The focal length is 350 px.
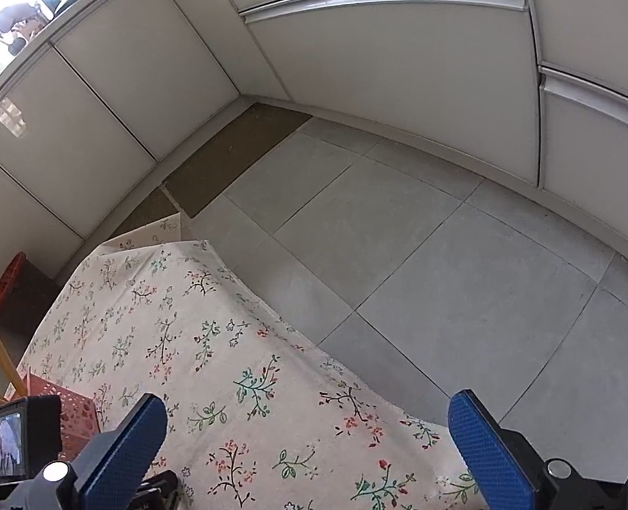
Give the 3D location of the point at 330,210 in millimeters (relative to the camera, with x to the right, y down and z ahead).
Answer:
(36, -96, 758)

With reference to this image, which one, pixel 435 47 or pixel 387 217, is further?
pixel 387 217

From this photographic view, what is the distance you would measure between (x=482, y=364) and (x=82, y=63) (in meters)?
1.332

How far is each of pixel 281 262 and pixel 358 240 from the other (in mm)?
167

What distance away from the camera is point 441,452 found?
0.214 metres

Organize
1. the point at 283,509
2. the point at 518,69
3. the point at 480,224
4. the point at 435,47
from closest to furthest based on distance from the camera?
the point at 283,509
the point at 518,69
the point at 435,47
the point at 480,224

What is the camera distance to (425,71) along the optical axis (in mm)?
493

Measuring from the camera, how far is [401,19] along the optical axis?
433mm

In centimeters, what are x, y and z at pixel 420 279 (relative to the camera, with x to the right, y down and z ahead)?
(17.8, 3.9, 56.9)

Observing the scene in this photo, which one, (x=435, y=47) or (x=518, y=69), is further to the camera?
(x=435, y=47)

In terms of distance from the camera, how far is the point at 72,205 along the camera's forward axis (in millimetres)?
1042

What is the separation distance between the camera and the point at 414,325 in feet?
1.725

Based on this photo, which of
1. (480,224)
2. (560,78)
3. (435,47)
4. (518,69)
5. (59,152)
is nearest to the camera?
(560,78)

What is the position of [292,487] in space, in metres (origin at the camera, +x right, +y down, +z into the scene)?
(-0.015, 0.162, 0.207)

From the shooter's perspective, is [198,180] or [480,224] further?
[198,180]

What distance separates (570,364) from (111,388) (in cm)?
61.0

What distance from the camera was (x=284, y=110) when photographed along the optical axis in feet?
3.829

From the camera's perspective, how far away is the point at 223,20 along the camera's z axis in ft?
2.693

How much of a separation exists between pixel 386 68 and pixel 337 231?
0.341m

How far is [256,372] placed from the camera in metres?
0.278

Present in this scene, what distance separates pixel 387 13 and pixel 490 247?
0.419 meters

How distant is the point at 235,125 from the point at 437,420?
121.7 centimetres

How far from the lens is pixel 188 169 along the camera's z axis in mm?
1224
